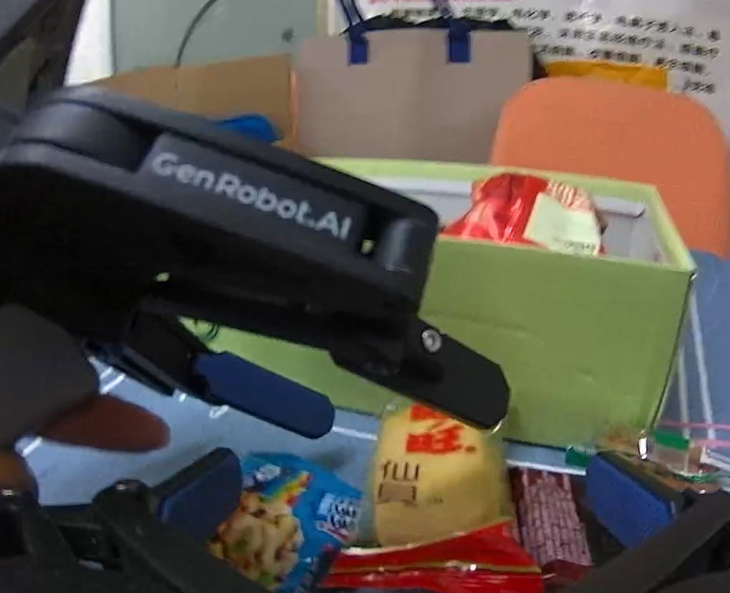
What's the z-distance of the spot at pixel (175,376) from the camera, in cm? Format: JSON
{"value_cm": 17.3}
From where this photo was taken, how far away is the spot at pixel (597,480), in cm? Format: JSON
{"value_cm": 11.4}
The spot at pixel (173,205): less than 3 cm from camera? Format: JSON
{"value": false}
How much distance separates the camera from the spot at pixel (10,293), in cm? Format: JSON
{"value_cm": 10.5}
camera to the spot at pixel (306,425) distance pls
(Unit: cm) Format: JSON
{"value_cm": 20.4}
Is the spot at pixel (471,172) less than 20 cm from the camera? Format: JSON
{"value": false}
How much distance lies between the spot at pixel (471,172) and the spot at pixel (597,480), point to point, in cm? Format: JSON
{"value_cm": 26.3}
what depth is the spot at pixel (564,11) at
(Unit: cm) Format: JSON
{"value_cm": 90.2}
